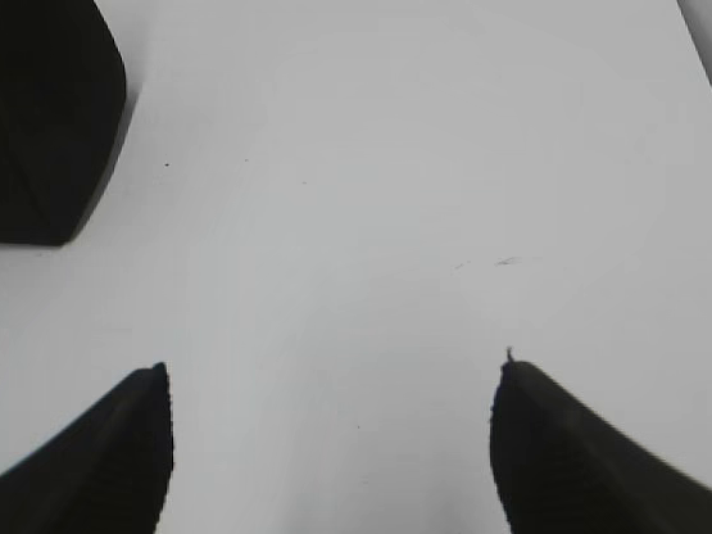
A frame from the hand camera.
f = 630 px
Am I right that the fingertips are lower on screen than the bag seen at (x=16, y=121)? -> yes
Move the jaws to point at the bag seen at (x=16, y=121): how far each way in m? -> 0.165 meters left and 0.012 meters up
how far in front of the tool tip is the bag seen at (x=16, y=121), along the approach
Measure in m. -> 0.250 meters
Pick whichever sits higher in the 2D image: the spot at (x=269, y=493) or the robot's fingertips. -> the robot's fingertips
